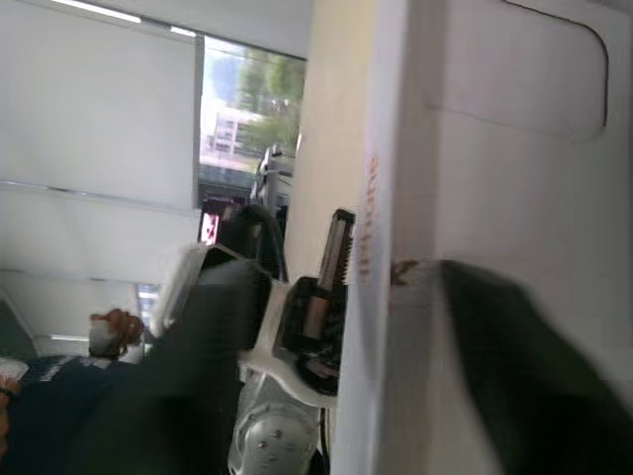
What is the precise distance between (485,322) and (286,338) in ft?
0.381

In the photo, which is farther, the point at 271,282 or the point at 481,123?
the point at 271,282

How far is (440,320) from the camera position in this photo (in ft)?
0.309

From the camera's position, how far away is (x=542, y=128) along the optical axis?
0.361 feet

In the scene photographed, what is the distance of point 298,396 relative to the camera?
0.665 ft

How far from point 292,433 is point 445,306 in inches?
9.07

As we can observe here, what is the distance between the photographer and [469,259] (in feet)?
0.334

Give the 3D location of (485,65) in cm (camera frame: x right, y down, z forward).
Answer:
(4.9, -4.8, 10.8)

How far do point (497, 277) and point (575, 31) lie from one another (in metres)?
0.092

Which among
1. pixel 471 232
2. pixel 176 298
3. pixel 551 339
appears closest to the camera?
pixel 551 339

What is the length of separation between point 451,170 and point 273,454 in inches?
10.35

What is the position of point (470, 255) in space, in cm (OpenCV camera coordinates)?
(4.2, 0.5, 10.2)

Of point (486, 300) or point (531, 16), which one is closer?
point (486, 300)

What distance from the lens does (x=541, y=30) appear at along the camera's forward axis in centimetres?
11.5

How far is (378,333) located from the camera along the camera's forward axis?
3.67 inches

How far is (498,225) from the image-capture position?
104 mm

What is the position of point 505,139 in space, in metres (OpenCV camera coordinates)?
(0.054, -0.027, 0.108)

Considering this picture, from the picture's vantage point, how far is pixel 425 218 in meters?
0.098

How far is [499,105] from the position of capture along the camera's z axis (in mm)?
109

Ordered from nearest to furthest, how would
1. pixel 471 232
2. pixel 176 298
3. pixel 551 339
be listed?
1. pixel 551 339
2. pixel 471 232
3. pixel 176 298

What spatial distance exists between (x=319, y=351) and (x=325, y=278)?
0.112 feet

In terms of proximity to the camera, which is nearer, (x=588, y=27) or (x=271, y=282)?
(x=588, y=27)
